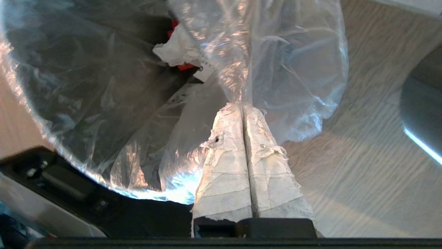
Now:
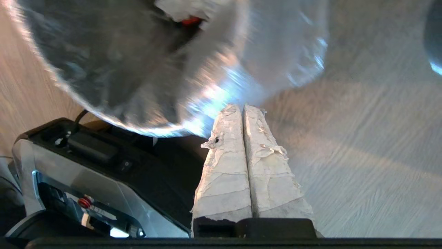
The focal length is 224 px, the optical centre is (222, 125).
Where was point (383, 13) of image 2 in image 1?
[365, 82]
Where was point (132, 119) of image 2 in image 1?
[115, 179]
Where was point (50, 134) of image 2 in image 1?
[23, 165]
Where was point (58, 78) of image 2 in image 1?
[45, 129]
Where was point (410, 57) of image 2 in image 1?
[387, 123]
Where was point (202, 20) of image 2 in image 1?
[197, 68]
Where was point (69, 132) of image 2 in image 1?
[45, 162]
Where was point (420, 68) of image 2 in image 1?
[396, 133]
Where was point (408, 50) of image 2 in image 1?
[386, 116]
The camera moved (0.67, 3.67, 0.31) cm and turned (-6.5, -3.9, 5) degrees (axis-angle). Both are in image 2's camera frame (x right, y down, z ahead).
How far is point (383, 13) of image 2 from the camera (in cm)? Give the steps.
Same point in image 1: (365, 82)
Lens distortion: small
Corrected for the turn = (365, 82) rotated by (6.5, 3.9, -5) degrees = (387, 38)
Parallax in y = 38 - 13 = 25 px
Pixels from centre = 38 - 125 = -87 px
Depth = (focal length × move down - pixels from centre × move ahead) / parallax = (224 × 3.67 - (-87) × 0.31) / 25 = (822.08 - (-26.97)) / 25 = 849.05 / 25 = 34.0 cm
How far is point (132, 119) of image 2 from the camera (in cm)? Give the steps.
Same point in image 1: (115, 179)
Lens distortion: small
Corrected for the turn = (115, 179) rotated by (6.5, 3.9, -5) degrees = (139, 160)
Parallax in y = 160 - 119 = 41 px
Pixels from centre = 160 - 125 = 35 px
Depth = (focal length × move down - pixels from centre × move ahead) / parallax = (224 × 3.67 - 35 × 0.31) / 41 = (822.08 - 10.85) / 41 = 811.23 / 41 = 19.8 cm
